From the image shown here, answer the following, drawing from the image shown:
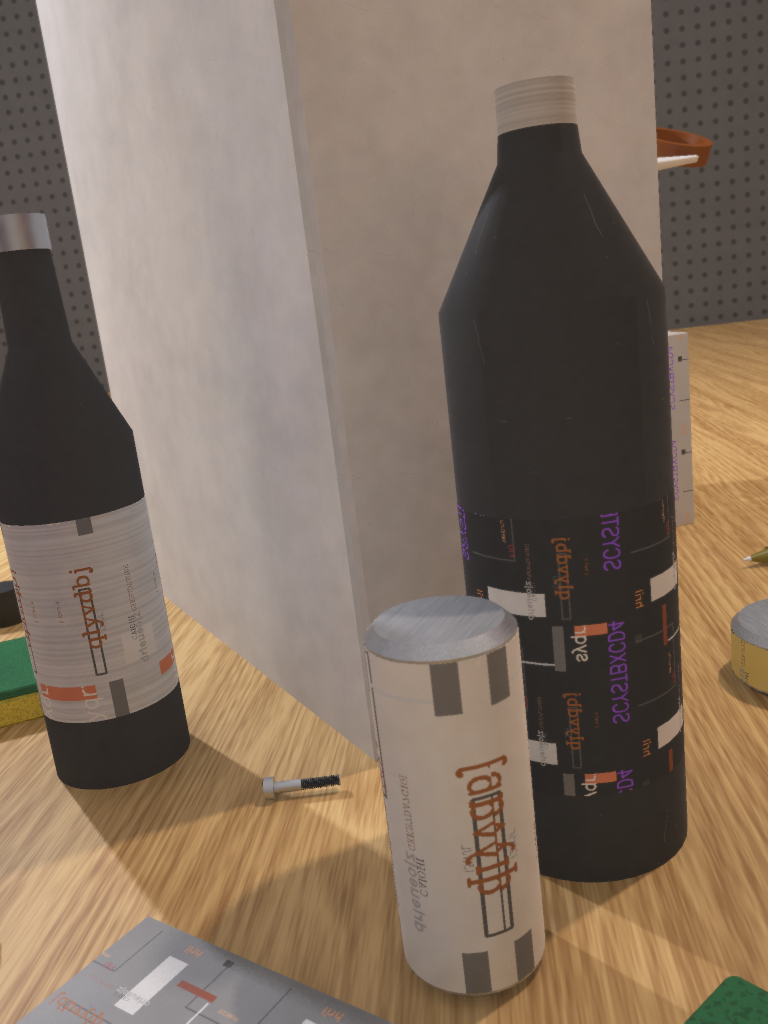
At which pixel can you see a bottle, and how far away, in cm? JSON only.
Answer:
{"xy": [572, 488], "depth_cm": 32.8}

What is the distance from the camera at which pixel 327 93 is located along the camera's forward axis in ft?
1.330

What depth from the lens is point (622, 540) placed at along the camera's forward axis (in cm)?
33.5

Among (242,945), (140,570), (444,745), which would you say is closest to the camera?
(444,745)

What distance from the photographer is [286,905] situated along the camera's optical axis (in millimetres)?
377

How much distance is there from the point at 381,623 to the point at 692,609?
0.396 meters

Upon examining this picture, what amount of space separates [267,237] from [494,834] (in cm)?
30.7

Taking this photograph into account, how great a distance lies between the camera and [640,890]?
0.361 m

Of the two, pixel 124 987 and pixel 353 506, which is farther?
pixel 353 506

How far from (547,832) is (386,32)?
36.2 cm

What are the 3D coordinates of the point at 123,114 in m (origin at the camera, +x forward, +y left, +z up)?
(0.608, 0.176, 0.269)

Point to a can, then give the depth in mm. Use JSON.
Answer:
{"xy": [457, 791], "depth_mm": 293}

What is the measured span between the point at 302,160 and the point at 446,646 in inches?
9.73

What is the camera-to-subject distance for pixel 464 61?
17.25 inches

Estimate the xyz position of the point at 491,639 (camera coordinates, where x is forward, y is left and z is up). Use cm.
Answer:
(28.9, -3.5, -4.1)

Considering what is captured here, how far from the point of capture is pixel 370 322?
434 millimetres

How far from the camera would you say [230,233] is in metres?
0.495

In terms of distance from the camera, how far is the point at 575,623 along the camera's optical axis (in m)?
0.341
